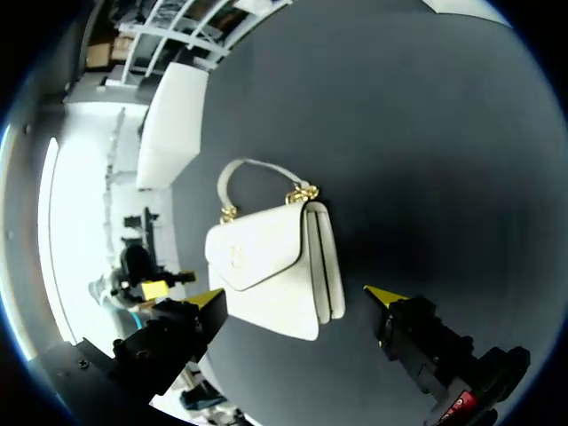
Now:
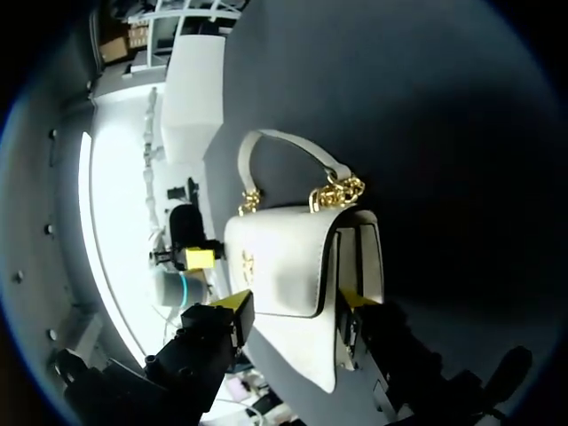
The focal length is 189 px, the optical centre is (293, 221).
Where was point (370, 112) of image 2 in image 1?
[323, 150]
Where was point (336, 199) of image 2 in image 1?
[301, 199]
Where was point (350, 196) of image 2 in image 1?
[310, 197]
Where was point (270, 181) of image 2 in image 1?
[246, 200]
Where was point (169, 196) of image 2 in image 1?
[125, 224]
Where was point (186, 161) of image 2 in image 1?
[155, 186]
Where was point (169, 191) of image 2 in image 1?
[125, 219]
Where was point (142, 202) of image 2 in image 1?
[100, 226]
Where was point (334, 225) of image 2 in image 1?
[303, 207]
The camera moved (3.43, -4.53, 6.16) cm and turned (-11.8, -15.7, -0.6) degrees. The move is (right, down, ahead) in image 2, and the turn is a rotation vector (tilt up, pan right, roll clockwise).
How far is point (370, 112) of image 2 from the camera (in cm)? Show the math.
Match in image 1: (323, 150)
Lens distortion: too large to triangulate
Estimated depth ≈ 10.2 cm
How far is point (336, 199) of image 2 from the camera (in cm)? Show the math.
Match in image 1: (301, 199)
Lens distortion: small
Without the rotation = (301, 199) rotated by (11.8, 15.7, 0.6) degrees = (357, 156)
Disparity in y = 156 - 199 = -43 px
Pixels from centre = 156 - 221 = -65 px
Depth = (focal length × move down - pixels from centre × move ahead) / disparity = (189 × (-4.53) - (-65) × 6.16) / (-43) = (-856.17 - (-400.4)) / (-43) = -455.77 / (-43) = 10.6 cm
